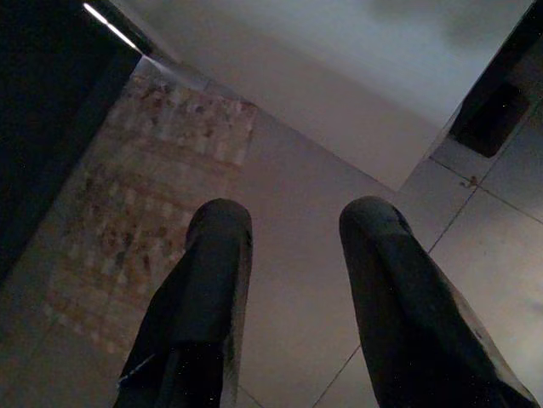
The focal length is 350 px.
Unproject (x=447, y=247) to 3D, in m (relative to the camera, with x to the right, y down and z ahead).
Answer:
(0.303, 0.075, 0.588)

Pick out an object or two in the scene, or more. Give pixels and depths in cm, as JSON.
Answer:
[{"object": "pale tiled floor", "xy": [477, 228], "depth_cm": 57.8}]

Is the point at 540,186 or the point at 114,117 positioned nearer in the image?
the point at 540,186

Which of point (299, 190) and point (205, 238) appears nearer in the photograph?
point (205, 238)

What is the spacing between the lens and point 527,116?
1.876 ft

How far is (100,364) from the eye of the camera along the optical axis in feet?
2.48

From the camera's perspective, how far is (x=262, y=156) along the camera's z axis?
0.70 metres

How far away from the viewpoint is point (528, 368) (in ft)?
1.77

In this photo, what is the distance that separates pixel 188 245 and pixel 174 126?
0.74m

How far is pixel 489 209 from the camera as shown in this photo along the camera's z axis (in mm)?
576

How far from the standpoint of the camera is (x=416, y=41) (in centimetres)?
17.0

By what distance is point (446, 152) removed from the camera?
60.0cm

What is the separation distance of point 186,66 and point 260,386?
696 mm

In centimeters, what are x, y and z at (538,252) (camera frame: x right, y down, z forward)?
(43.5, 7.9, 55.2)

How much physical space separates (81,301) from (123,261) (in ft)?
0.48

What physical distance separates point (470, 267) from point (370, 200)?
57.9 cm

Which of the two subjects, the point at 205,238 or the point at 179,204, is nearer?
the point at 205,238

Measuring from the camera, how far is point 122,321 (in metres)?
0.75
